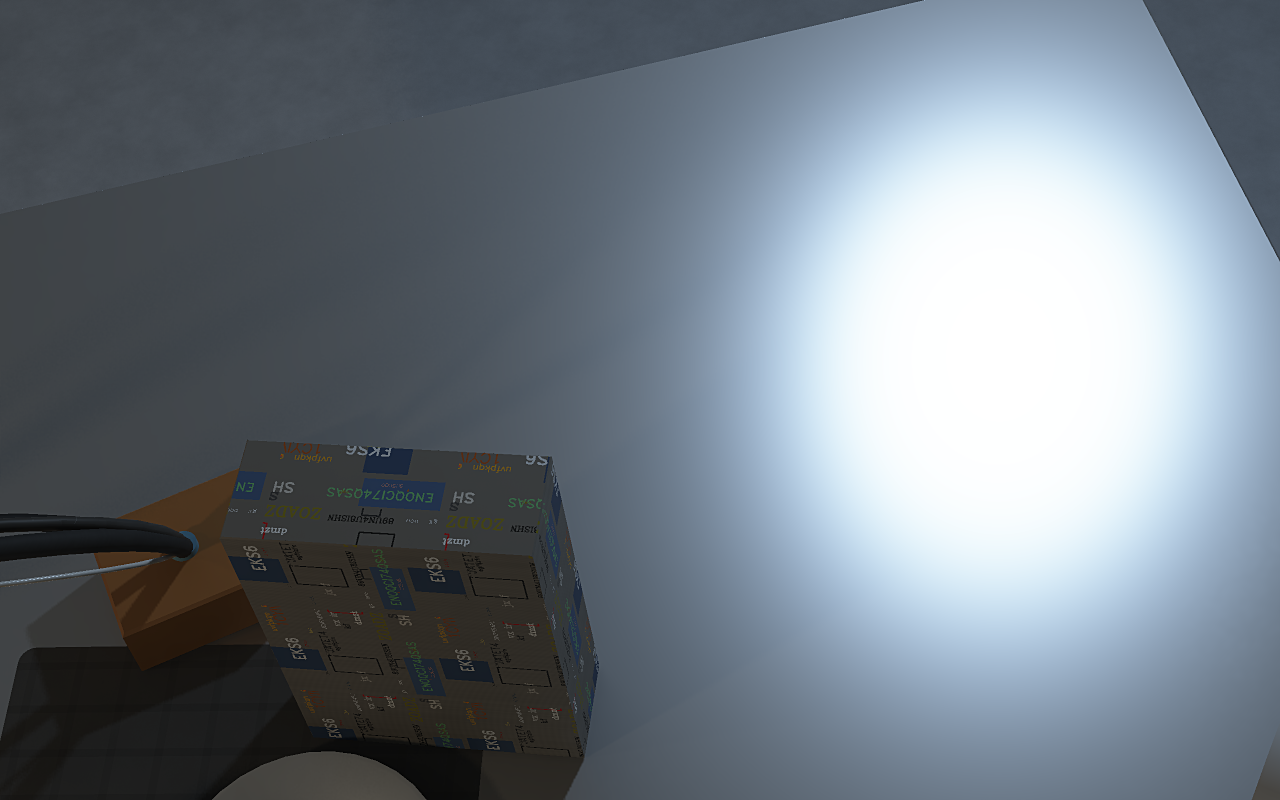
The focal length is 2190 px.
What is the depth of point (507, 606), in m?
1.144
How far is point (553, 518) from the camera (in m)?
1.148
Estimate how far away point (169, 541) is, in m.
1.264
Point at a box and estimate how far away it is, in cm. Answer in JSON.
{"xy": [417, 594], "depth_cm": 114.6}
